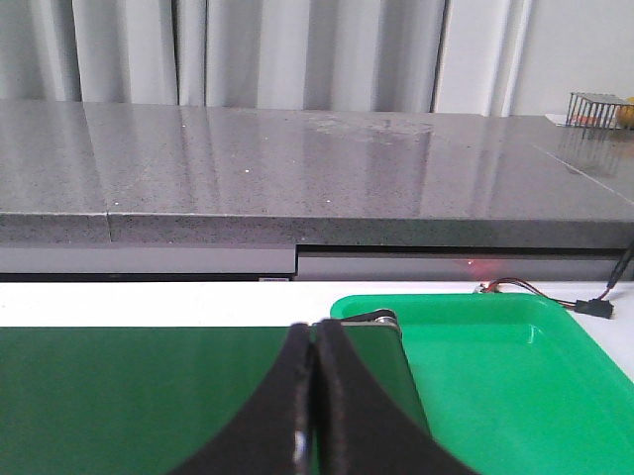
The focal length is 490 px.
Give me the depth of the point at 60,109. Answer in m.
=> 1.036 m
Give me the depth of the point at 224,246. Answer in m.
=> 0.601 m
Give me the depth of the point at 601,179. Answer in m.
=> 0.758 m
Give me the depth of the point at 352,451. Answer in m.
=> 0.064 m
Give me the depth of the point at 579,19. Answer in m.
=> 1.085 m
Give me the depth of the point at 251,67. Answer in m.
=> 1.129 m
